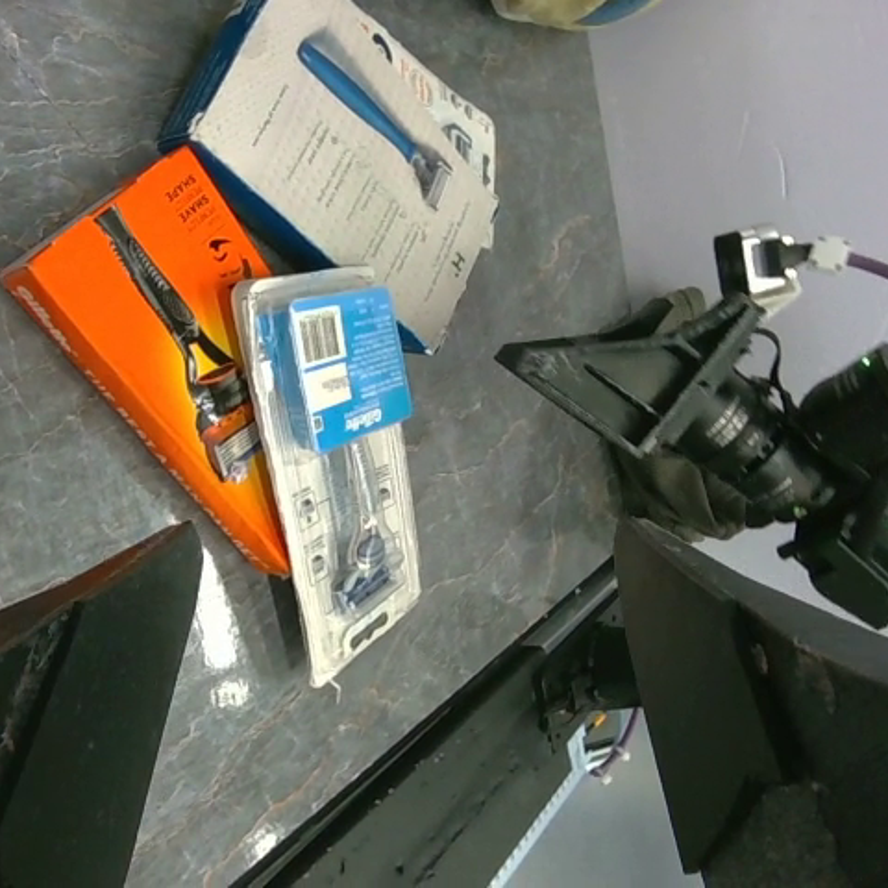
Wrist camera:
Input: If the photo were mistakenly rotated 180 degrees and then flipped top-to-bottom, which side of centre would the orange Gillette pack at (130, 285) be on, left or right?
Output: right
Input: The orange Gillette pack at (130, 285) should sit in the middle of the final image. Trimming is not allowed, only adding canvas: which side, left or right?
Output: left
